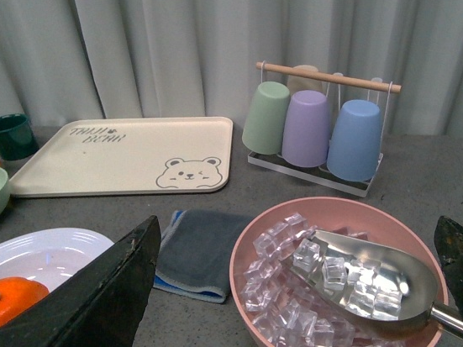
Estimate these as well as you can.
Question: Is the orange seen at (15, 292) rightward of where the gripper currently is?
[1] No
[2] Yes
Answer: [1] No

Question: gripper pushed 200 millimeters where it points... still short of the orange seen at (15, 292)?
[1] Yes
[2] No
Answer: [2] No

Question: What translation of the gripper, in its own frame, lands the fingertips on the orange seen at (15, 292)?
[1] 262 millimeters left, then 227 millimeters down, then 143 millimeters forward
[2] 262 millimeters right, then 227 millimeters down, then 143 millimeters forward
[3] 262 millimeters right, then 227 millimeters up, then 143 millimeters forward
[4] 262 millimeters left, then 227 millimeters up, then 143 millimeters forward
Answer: [1] 262 millimeters left, then 227 millimeters down, then 143 millimeters forward

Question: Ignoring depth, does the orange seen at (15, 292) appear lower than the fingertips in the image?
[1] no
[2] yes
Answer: [2] yes

